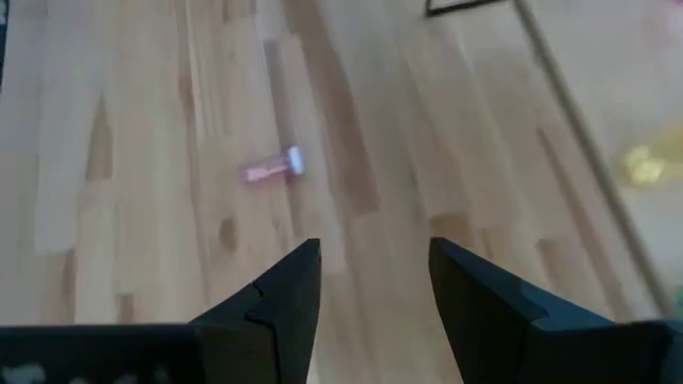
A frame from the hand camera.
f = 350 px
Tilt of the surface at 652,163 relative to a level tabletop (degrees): 0
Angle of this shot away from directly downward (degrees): 17
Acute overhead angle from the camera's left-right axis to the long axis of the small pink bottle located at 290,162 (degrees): 15
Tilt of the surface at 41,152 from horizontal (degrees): 0
